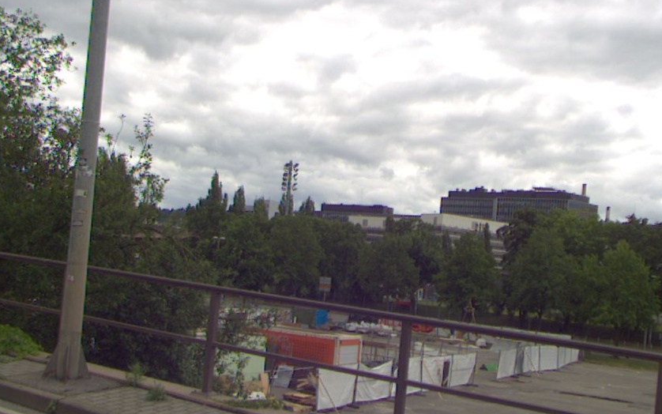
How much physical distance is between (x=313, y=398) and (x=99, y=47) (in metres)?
28.1

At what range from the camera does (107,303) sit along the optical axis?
33.4 feet

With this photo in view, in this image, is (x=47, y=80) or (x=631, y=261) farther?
(x=631, y=261)

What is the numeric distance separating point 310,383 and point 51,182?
26.5 metres

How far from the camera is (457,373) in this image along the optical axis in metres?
43.7

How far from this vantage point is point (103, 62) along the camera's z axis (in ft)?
25.1

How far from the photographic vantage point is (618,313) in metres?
73.4

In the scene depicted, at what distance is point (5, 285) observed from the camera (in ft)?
34.8

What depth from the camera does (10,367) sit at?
7.86 meters

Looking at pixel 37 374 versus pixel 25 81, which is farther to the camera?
pixel 25 81

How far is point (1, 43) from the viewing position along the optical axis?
1426 cm

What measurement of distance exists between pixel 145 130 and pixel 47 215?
3.31 m

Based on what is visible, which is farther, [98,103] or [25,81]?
[25,81]

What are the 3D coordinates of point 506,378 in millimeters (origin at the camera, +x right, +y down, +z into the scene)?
(11747, 11039, 50819)

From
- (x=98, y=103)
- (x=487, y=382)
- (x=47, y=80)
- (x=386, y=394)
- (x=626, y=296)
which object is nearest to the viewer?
(x=98, y=103)

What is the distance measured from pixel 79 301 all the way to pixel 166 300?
3622mm

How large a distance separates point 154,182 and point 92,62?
294 centimetres

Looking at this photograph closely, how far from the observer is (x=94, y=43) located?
301 inches

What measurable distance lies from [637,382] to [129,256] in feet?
173

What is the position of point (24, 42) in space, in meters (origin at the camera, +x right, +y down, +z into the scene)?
(-5.06, -2.58, 13.32)

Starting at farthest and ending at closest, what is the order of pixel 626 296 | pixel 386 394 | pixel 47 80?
pixel 626 296 > pixel 386 394 > pixel 47 80

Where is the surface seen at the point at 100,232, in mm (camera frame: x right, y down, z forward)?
(-2823, 318, 9669)

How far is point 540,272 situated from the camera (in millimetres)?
77999
